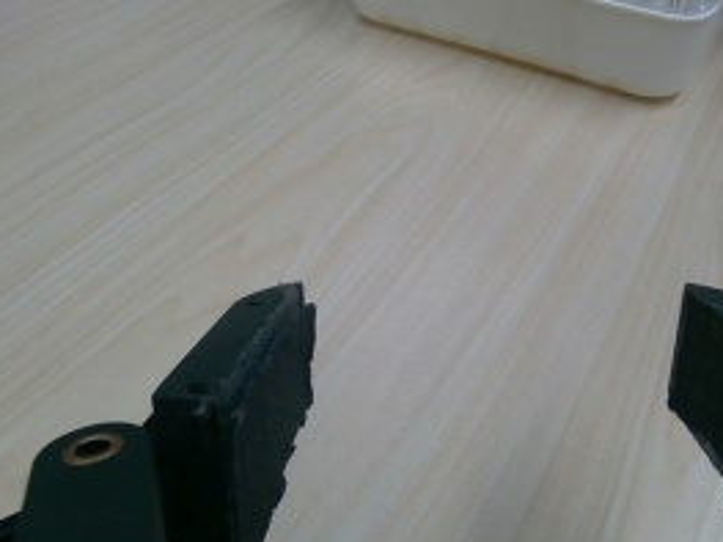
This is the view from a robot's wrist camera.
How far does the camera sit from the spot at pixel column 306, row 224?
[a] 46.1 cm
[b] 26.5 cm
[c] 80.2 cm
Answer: b
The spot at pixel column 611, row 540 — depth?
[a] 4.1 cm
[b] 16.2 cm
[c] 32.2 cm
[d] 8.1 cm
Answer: b
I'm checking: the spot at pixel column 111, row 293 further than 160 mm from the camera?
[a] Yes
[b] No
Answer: a
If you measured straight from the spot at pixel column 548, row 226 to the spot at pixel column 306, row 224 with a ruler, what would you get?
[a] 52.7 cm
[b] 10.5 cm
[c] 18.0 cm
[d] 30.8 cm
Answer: b
